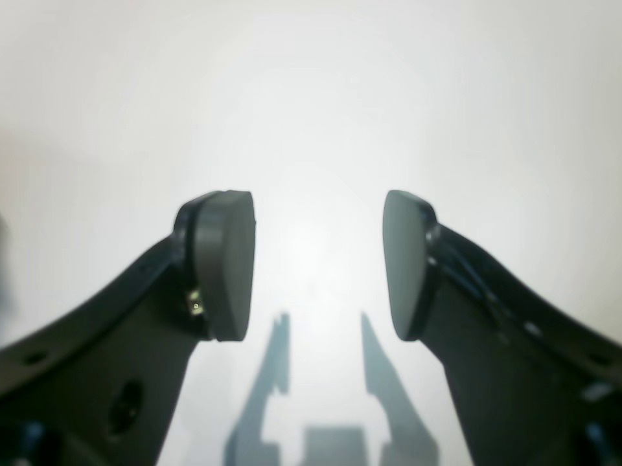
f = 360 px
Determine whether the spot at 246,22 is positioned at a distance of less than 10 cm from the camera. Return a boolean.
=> false
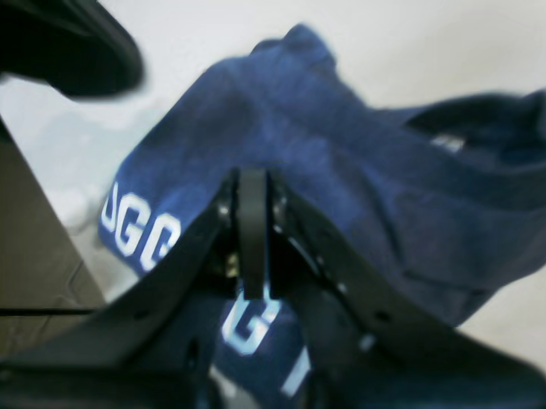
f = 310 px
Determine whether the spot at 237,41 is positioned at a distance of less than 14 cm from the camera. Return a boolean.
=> false
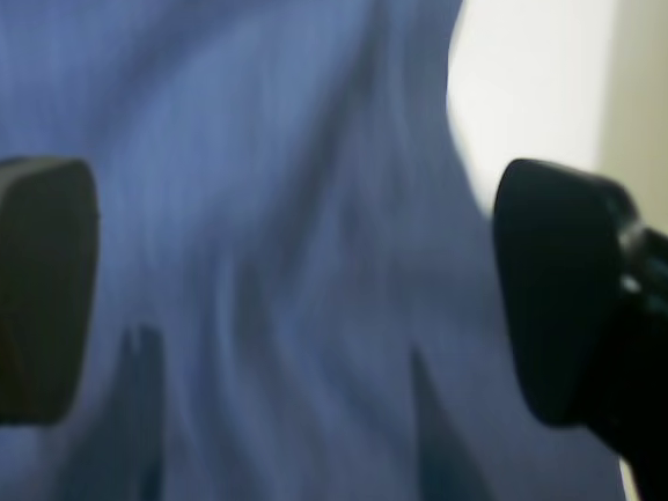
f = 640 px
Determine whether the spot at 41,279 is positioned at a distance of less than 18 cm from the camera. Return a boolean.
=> true
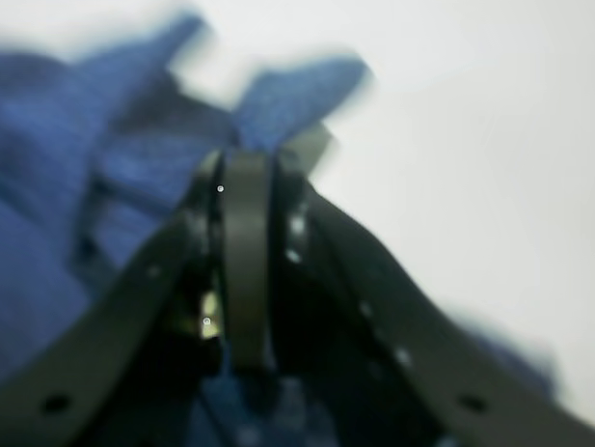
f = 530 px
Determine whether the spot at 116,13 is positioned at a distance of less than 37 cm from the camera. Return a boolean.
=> true
